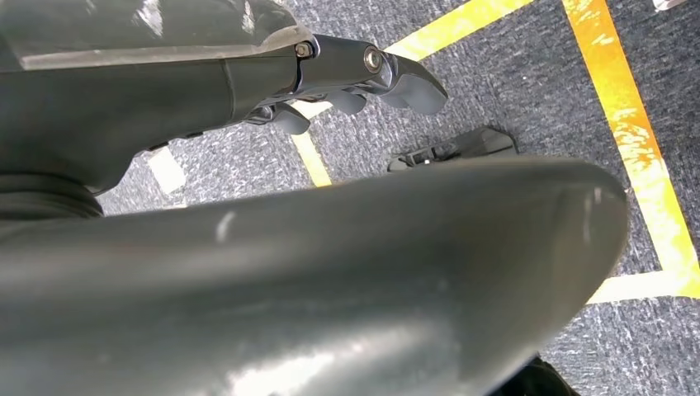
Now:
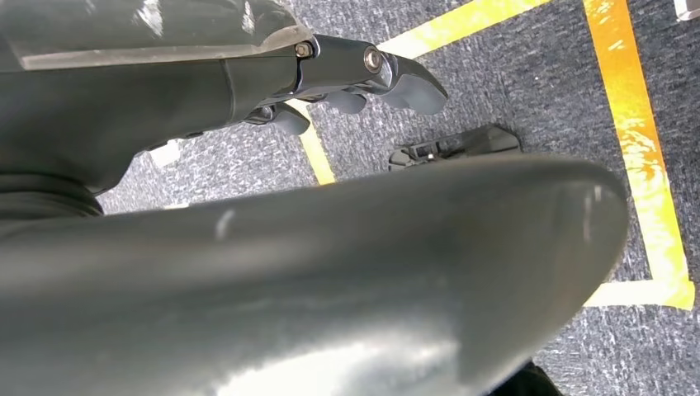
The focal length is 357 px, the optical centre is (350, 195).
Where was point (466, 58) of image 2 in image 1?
[454, 64]
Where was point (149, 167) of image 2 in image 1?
[156, 194]
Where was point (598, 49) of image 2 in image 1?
[582, 45]
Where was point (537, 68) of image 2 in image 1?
[524, 68]
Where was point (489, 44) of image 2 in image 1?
[475, 48]
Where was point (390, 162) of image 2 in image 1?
[389, 170]
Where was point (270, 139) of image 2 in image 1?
[270, 157]
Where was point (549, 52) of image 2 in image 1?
[534, 51]
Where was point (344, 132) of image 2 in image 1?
[342, 145]
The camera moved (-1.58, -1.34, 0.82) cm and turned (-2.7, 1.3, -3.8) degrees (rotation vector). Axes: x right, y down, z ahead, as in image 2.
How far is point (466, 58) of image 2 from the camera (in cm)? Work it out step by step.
Match in image 1: (454, 64)
Lens distortion: small
Corrected for the turn = (454, 64) rotated by (2.7, -1.3, 3.8) degrees = (456, 53)
Disparity in x = 456 − 466 = -10 px
Pixels from centre = 456 − 350 = 106 px
Depth = (focal length × move right − pixels from centre × move ahead) ÷ disparity = (357 × (-1.58) − 106 × 0.82) ÷ (-10) = (-564.06 − 86.92) ÷ (-10) = -650.98 ÷ (-10) = 65.1 cm
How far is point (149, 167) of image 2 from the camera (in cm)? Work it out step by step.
Match in image 1: (156, 194)
Lens distortion: small
Corrected for the turn = (156, 194) rotated by (2.7, -1.3, 3.8) degrees = (146, 164)
Disparity in x = 146 − 149 = -3 px, too small to triangulate
Depth ≈ 115.2 cm
